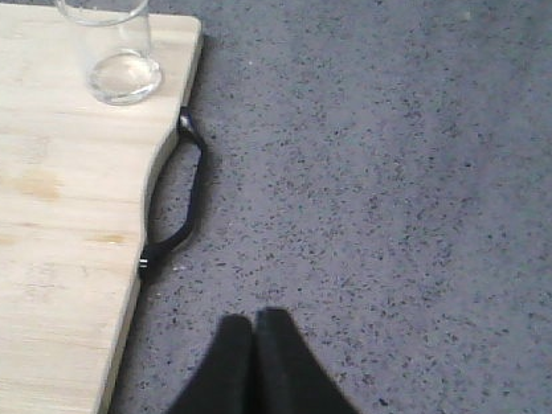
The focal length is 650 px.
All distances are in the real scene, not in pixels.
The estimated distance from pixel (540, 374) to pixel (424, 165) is 127 mm.
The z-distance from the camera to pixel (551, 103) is 406 mm.
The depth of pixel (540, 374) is 296 mm.
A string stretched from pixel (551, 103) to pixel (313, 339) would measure 223 mm.
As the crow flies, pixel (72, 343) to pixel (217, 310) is 68 mm.
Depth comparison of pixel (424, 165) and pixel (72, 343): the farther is pixel (424, 165).
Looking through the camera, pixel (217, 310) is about 310 mm away.
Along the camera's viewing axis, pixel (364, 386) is 289 mm out.
